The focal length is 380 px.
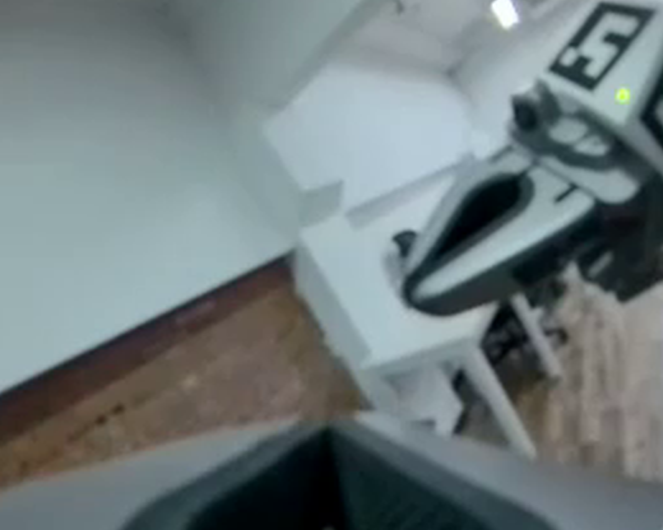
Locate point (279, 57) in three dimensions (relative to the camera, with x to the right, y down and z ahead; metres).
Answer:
(-0.239, -0.960, 1.607)

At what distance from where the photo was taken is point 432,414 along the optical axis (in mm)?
1889

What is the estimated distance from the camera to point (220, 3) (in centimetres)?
164.8

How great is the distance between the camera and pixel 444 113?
182.55 inches

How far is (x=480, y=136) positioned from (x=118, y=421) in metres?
5.66

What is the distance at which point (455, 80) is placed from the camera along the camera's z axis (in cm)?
545.4

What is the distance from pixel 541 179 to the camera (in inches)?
7.22

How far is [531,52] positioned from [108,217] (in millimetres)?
5796

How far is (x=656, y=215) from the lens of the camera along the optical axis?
0.512 feet

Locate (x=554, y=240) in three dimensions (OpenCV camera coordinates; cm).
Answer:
(10.7, -1.0, 17.0)

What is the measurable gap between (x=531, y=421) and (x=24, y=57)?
2.81 metres

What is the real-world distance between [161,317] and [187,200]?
0.49 m

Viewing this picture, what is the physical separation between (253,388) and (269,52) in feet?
4.97

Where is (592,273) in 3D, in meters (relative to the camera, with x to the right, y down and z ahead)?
(0.151, 0.008, 0.199)

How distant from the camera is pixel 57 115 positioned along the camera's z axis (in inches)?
47.54

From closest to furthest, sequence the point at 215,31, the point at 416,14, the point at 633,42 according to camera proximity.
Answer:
the point at 633,42 < the point at 215,31 < the point at 416,14

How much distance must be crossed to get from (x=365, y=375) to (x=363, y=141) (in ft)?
5.66

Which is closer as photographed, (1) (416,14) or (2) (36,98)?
(2) (36,98)

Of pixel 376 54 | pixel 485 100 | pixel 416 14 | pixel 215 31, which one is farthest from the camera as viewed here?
pixel 485 100

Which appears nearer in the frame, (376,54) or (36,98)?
(36,98)

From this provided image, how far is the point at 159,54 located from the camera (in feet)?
5.57

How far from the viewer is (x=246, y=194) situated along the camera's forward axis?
1754 millimetres

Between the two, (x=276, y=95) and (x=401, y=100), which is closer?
(x=276, y=95)
